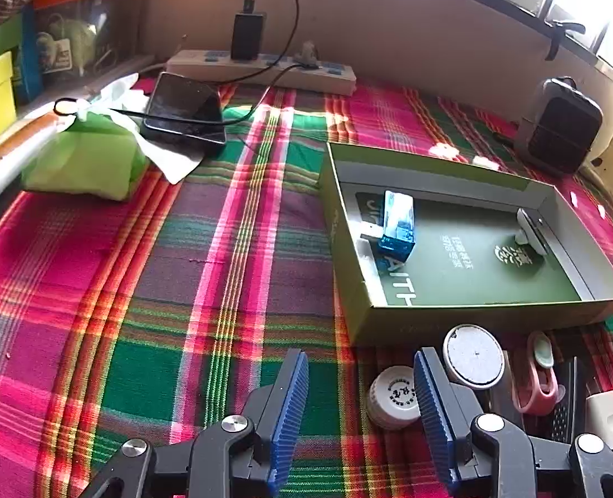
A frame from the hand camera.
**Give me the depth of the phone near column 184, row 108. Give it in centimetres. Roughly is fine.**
29 centimetres.

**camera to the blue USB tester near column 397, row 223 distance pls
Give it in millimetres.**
218 millimetres.

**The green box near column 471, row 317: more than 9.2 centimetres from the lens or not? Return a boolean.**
True

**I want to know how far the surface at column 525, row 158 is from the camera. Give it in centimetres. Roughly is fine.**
40 centimetres.

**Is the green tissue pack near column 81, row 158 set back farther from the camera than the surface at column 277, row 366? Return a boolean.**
True

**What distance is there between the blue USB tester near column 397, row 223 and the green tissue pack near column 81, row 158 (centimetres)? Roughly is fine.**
22 centimetres.

